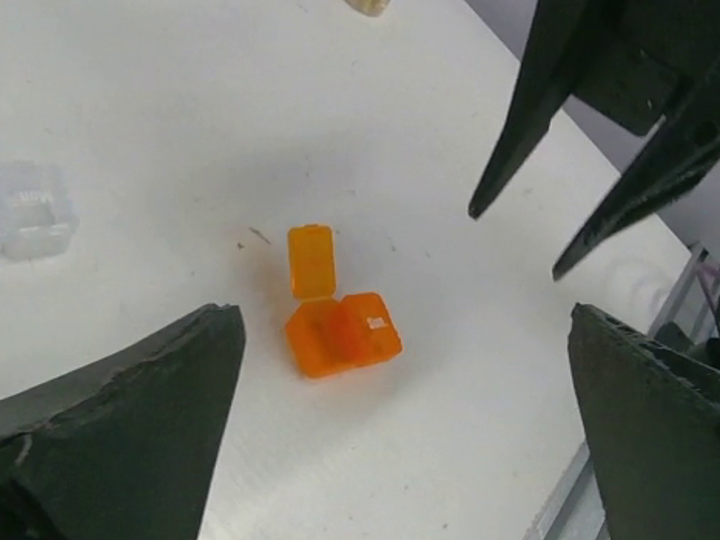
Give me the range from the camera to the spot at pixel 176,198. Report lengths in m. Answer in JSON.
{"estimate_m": 0.350}
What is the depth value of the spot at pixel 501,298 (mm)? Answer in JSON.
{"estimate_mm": 451}
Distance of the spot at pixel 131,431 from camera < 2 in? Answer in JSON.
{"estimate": false}
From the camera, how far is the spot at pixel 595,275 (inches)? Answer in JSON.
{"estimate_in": 21.3}
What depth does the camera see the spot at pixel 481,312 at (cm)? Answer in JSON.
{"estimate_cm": 43.0}
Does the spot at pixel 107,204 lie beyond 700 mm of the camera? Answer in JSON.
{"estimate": false}
